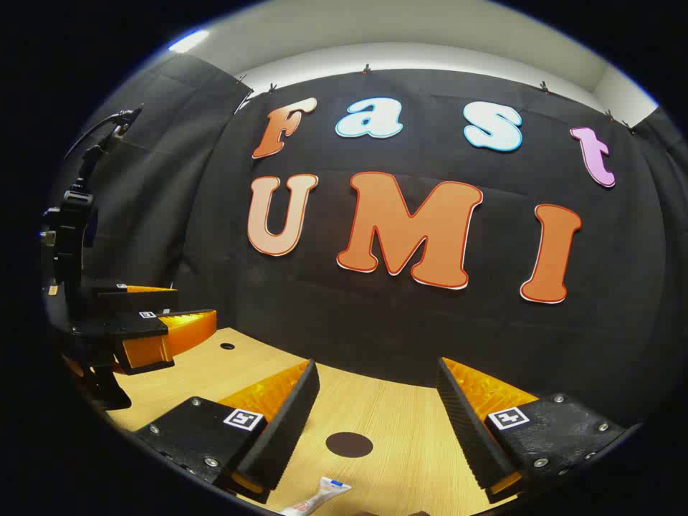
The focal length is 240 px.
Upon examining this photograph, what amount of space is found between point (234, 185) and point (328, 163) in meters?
0.437

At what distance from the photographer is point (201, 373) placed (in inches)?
18.52

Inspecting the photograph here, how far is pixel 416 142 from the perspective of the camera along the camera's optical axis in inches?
21.91

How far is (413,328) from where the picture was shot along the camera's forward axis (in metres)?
0.566

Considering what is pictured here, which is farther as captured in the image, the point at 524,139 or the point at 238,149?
the point at 238,149

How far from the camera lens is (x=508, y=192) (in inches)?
17.55

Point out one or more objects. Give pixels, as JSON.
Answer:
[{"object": "coaster", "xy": [349, 444]}, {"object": "toothpaste", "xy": [317, 497]}]

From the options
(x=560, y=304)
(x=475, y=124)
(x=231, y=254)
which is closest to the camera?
(x=560, y=304)

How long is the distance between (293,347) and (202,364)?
33.4 centimetres

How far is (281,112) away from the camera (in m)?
0.802

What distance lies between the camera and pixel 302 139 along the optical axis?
28.86 inches

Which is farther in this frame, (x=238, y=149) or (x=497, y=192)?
(x=238, y=149)

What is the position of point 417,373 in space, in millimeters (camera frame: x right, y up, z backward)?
(207, -392, -576)

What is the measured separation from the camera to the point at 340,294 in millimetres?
645

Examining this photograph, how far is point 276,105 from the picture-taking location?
826 mm

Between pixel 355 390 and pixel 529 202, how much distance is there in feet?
2.471

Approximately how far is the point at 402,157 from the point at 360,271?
0.383m

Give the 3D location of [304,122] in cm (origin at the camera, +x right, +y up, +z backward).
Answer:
(-17.7, 59.8, -74.2)
